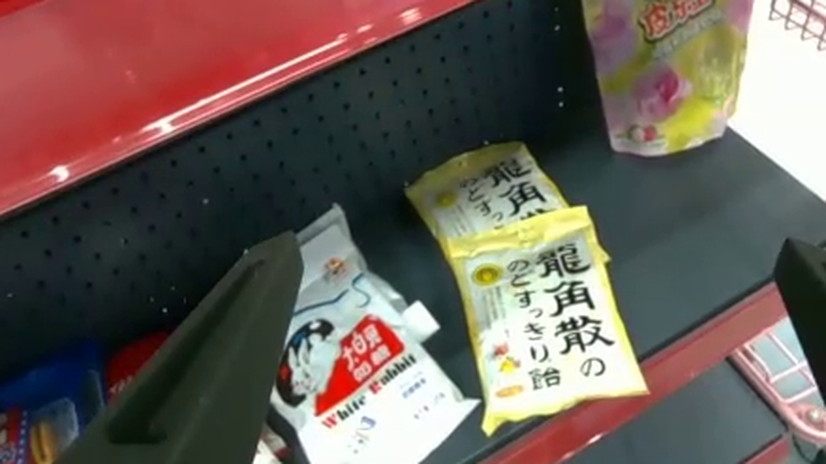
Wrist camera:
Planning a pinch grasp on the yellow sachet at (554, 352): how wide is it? 4.8 inches
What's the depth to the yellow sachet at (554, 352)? 19.6 inches
